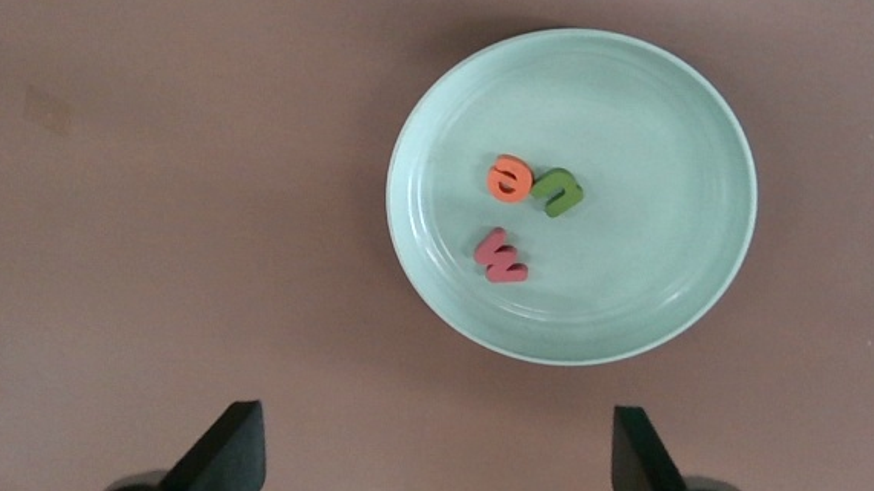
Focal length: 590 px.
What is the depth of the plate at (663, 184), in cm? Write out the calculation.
True span ≈ 19.6 cm
Opposite edges: (386, 197), (756, 197)
Span in the image = 756 − 386 = 370 px
Distance from the camera = focal length × true span / span in the image = 590 × 19.6 / 370 = 31.3 cm
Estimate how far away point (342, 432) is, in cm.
43.6
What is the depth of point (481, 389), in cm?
40.4
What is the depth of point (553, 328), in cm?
36.3
